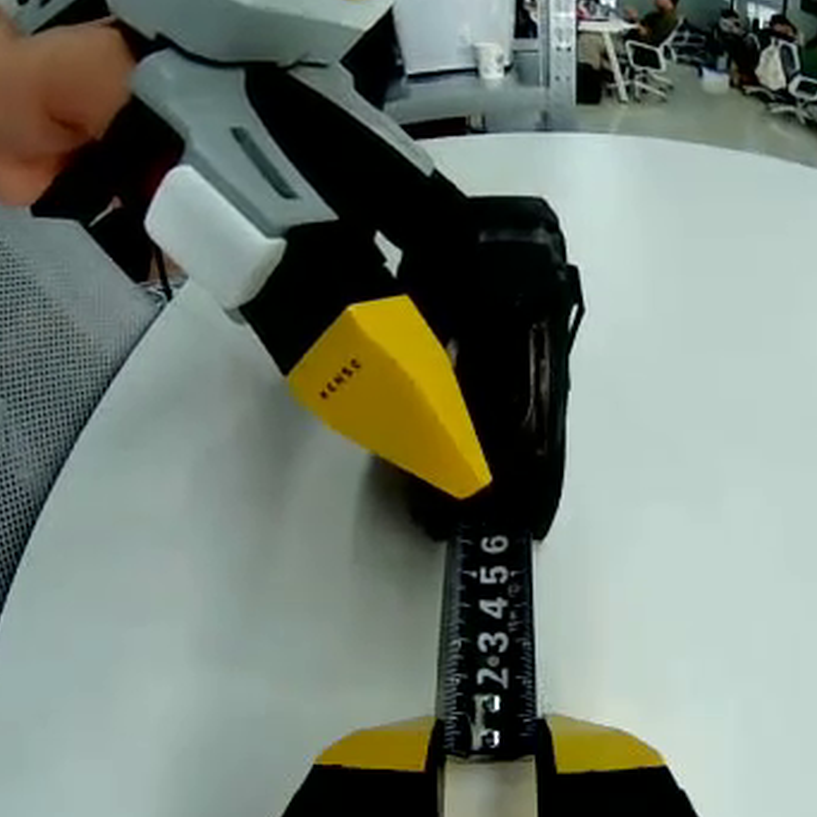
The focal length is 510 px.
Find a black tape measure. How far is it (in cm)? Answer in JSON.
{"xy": [486, 610], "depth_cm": 12.3}
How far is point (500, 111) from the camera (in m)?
0.747
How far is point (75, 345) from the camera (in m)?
0.228
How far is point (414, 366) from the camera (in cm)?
10.3
